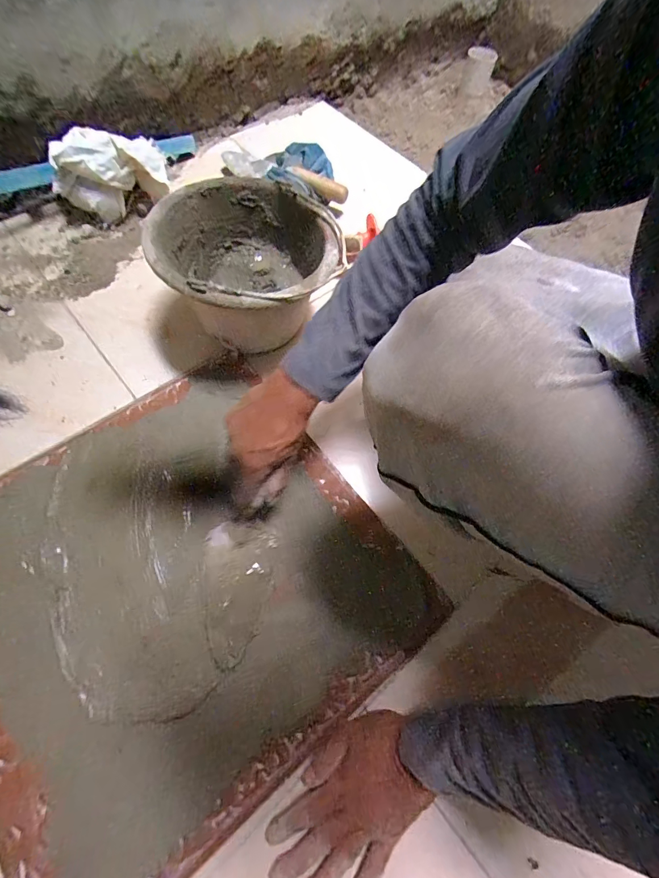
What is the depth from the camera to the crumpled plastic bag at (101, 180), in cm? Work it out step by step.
Edge pixels: (53, 181), (169, 180)
Real size parallel to the image plane ≈ 20.7 cm
Apparent size = √((169 - 53)² + (181 - 180)²) = 116 px
Focal length ≈ 390 px
Depth = focal length · real size / apparent size = 390 · 20.7 / 116 = 69.6 cm
